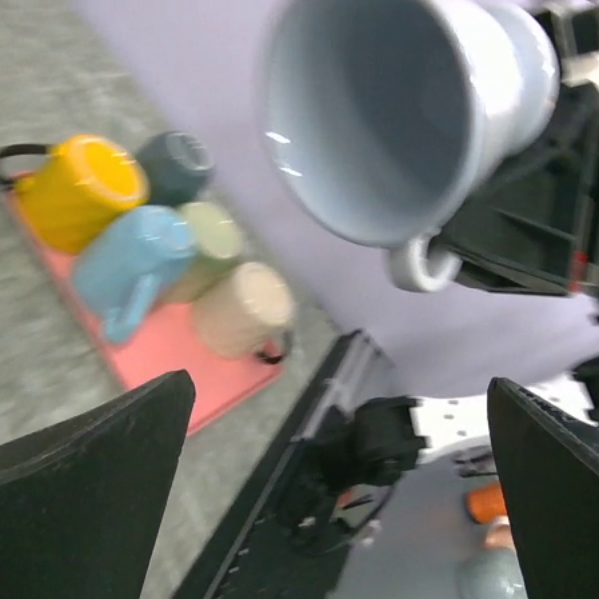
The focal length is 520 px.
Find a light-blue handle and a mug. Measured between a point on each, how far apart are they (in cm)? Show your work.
Light-blue handle: at (123, 320), depth ≈ 47.0 cm
Mug: at (143, 252), depth ≈ 45.8 cm
Difference in the image plane ≈ 6.4 cm
Depth difference = 47.0 - 45.8 = 1.2 cm
Straight-line distance = √(difference in the image plane² + depth difference²) = √(6.4² + 1.2²) = 6.5 cm
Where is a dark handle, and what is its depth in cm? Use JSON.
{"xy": [26, 147], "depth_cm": 45.8}
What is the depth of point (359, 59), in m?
0.182
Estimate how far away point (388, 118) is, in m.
0.195
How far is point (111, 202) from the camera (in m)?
0.473
